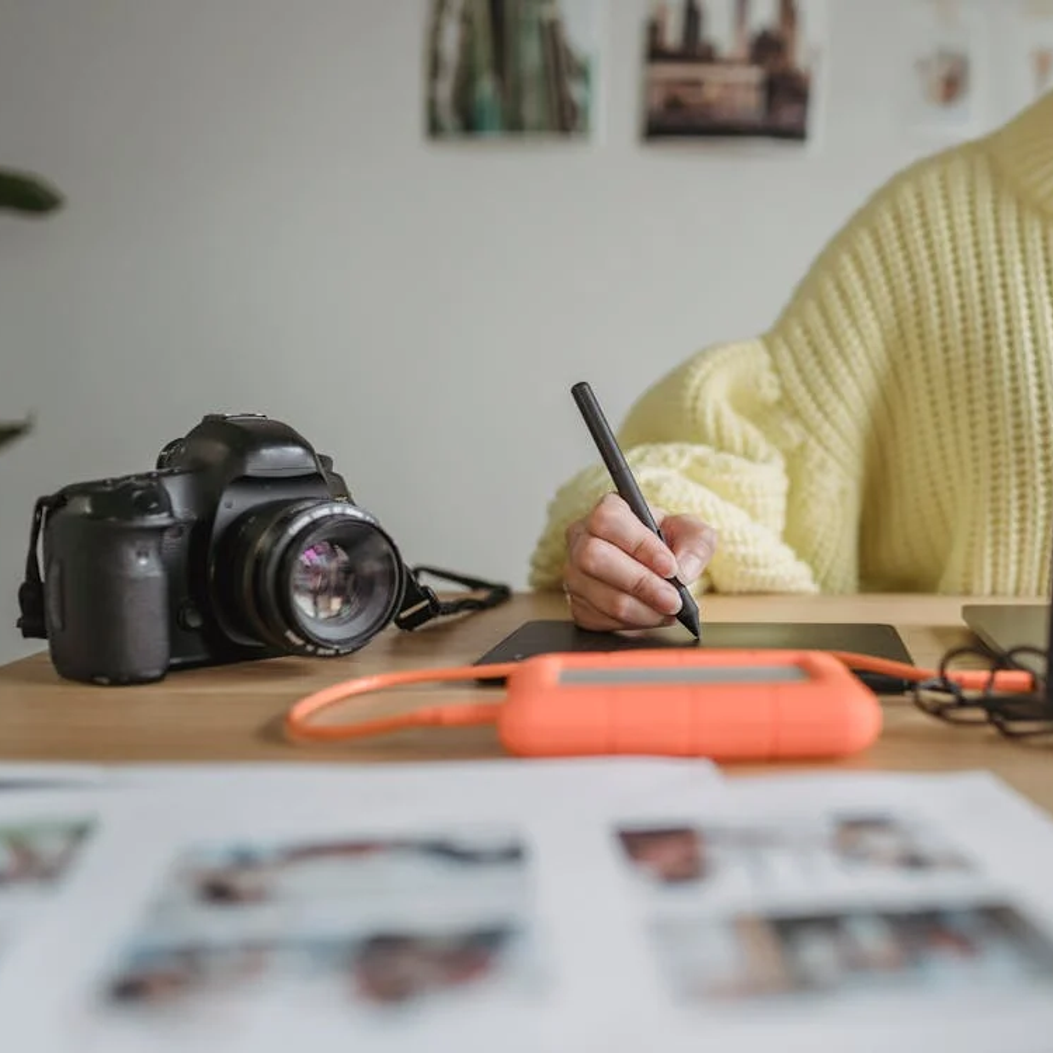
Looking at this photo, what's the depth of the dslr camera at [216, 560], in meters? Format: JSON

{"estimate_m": 0.749}

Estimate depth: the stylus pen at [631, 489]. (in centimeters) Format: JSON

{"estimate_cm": 85.5}

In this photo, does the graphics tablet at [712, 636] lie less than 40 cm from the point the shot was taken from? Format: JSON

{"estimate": false}

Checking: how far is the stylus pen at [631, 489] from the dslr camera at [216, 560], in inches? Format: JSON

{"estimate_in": 8.0}

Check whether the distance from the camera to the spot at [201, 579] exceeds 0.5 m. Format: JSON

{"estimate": true}

